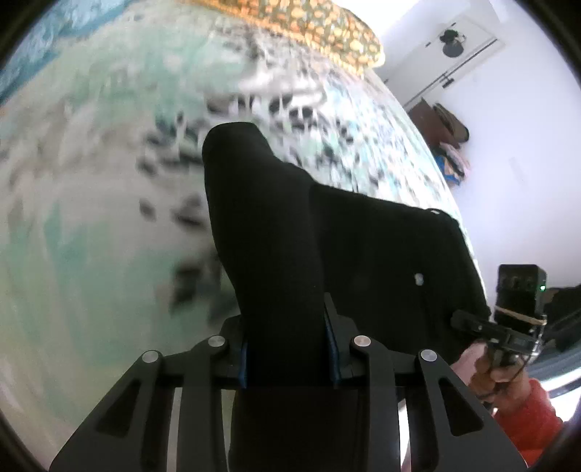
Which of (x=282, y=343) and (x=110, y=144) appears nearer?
(x=282, y=343)

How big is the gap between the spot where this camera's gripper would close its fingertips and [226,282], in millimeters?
93

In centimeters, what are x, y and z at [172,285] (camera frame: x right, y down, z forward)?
(-10.0, 4.0, 17.5)

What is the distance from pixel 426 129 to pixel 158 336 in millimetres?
2223

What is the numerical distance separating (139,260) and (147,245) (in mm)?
17

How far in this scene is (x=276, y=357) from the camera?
3.11 inches

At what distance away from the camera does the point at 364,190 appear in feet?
1.290

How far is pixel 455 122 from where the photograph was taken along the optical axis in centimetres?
143.3

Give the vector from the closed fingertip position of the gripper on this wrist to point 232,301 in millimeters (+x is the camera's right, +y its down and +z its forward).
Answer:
(-50, 22, 68)

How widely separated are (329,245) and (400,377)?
0.132 meters

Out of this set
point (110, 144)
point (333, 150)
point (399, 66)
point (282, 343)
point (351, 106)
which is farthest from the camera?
point (399, 66)

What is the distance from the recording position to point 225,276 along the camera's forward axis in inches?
8.07

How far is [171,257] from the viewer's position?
0.185 meters

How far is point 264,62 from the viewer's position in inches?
16.47

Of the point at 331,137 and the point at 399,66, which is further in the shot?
the point at 399,66

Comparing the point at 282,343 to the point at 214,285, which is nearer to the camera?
the point at 282,343

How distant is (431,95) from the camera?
71.49 inches

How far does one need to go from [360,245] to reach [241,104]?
0.991 feet

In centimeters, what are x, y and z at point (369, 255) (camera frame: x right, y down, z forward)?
(7.4, 1.3, 19.3)

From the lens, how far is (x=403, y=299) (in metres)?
0.185

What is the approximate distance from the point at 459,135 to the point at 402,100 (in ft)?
3.622

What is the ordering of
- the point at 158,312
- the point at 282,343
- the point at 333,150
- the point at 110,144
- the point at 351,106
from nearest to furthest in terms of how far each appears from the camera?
1. the point at 282,343
2. the point at 158,312
3. the point at 110,144
4. the point at 333,150
5. the point at 351,106

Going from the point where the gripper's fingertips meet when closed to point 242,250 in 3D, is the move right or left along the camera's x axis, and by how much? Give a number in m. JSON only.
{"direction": "left", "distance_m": 0.021}

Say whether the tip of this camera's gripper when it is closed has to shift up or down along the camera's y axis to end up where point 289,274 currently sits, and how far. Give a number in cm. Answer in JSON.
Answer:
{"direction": "up", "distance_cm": 2.0}

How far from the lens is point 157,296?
0.164 metres

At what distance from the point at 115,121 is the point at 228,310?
279 mm

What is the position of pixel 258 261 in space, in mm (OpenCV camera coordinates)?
(-13, 9, 99)
